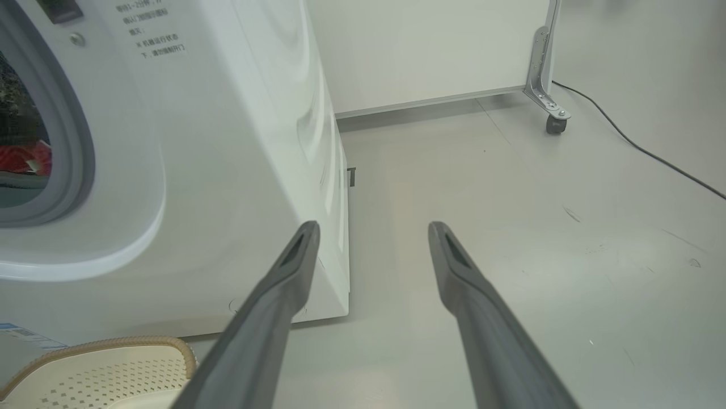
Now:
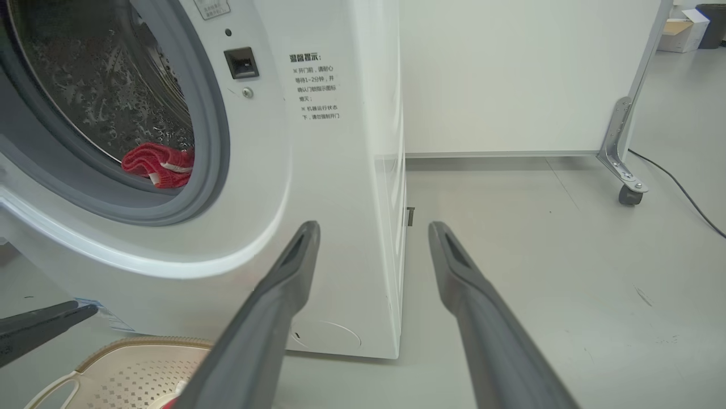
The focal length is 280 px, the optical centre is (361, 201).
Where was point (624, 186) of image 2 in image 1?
[549, 116]
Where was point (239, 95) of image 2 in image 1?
[68, 43]
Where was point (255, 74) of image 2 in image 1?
[77, 14]
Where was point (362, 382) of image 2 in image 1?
[316, 344]
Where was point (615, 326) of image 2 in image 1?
[548, 245]
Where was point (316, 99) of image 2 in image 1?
[149, 29]
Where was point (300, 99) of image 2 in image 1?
[131, 32]
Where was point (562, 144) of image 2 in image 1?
[490, 83]
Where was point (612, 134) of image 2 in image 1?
[535, 66]
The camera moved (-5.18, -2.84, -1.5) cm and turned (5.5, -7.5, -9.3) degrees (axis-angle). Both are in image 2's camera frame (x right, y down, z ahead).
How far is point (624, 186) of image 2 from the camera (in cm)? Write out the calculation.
Match in image 1: (549, 116)
Lens distortion: too large to triangulate
Estimated depth ≈ 65.5 cm
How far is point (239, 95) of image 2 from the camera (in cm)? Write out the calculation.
Match in image 1: (68, 43)
Lens distortion: too large to triangulate
Estimated depth ≈ 21.4 cm
